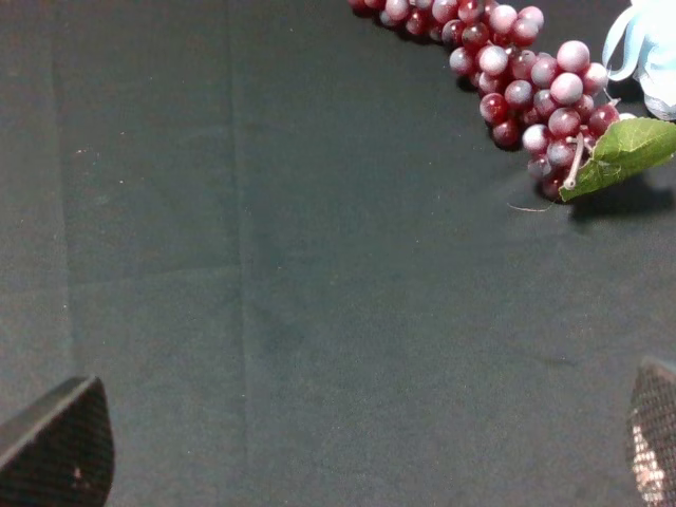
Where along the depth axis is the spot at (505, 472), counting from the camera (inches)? 13.3in
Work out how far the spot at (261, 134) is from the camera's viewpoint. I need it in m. 0.456m
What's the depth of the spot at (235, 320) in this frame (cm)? 38.2cm
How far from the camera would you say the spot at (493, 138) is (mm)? 452mm
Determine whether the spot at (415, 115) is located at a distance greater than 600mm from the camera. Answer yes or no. No
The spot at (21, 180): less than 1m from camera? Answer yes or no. Yes
